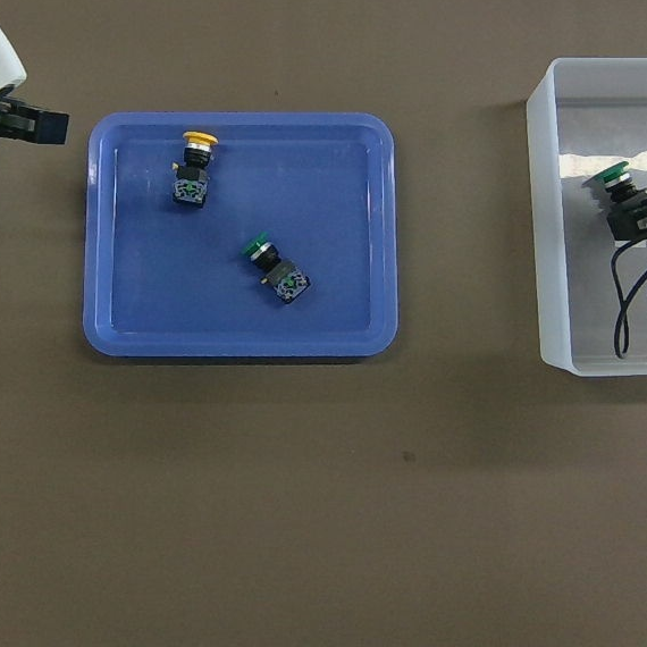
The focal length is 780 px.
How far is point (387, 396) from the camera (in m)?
0.857
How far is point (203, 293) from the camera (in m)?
0.862
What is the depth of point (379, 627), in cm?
82.3
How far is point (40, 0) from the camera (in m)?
0.921
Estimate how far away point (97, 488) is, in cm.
84.5
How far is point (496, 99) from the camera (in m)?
0.901
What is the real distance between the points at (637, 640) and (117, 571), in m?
0.556
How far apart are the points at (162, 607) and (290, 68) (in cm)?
60.9
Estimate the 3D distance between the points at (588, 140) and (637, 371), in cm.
26.5
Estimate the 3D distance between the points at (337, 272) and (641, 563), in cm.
45.0
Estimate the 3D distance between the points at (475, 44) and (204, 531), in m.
0.633
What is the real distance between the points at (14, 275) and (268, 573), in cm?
42.7
